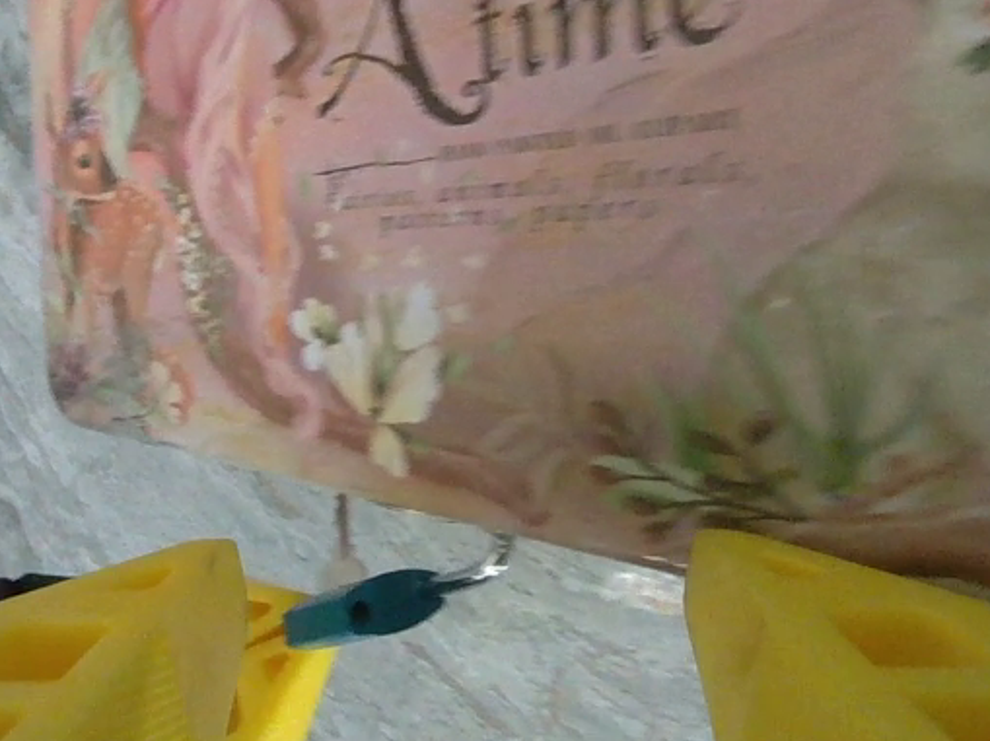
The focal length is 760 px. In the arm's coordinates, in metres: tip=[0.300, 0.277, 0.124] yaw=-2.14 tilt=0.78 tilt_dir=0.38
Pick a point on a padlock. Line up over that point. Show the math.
Padlock: at (370, 607)
Where the gripper would land: (551, 528)
Error right in the picture ~ -0.045 m
Error up in the picture ~ -0.028 m
Picture right, in the arm's axes = (cos(yaw), sin(yaw)) = (cos(-2.14), sin(-2.14)) = (-0.539, -0.842)
Picture up, in the arm's axes = (-sin(yaw), cos(yaw)) = (0.842, -0.539)
Move = error right * picture right + error up * picture up = -0.045 * (-0.539, -0.842) + (-0.028) * (0.842, -0.539) = (0.001, 0.053) m
New position = tip + move = (0.300, 0.277) + (0.001, 0.053) = (0.301, 0.330) m
Distance to move = sqrt(0.001**2 + 0.053**2) = 0.053 m
Lined up already (within 0.02 m)? 0.053 >= 0.02, so no
